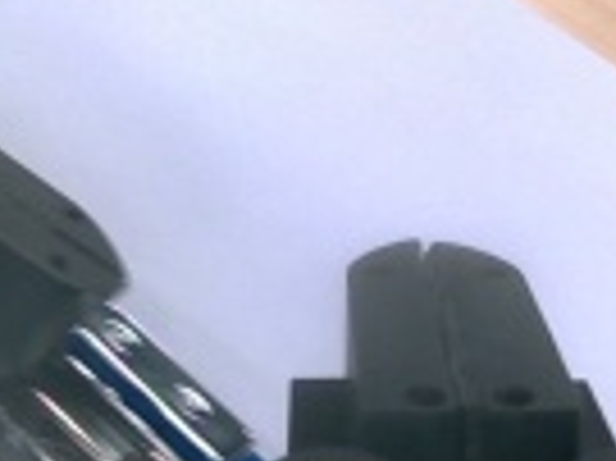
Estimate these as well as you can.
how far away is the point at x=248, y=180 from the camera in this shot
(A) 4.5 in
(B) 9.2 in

B

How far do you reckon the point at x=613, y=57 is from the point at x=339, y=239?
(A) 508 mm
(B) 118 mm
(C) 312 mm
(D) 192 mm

D

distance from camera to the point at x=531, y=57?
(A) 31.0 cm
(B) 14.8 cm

A

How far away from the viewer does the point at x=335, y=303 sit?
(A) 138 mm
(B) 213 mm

B

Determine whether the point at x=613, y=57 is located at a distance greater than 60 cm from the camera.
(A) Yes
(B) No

B

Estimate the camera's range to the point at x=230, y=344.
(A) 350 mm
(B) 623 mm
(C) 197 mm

C

